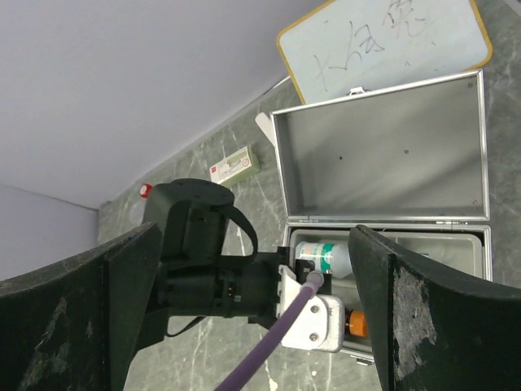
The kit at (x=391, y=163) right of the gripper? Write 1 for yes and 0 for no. 1
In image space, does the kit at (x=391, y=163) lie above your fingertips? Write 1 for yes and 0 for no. 1
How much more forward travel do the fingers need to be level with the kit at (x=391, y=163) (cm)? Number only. 21.7
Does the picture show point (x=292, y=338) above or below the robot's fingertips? below
